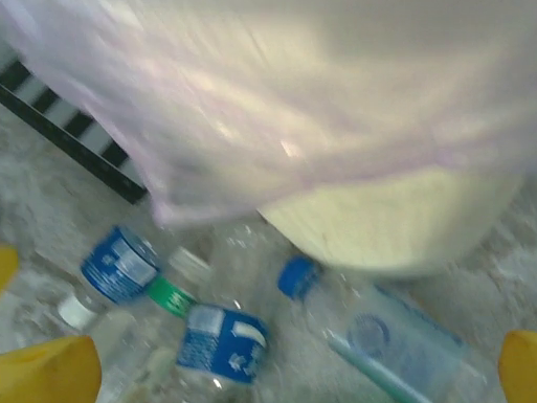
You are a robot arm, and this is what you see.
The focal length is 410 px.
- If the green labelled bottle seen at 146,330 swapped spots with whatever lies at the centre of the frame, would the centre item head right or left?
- Left.
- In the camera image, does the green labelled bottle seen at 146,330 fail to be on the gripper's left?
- No.
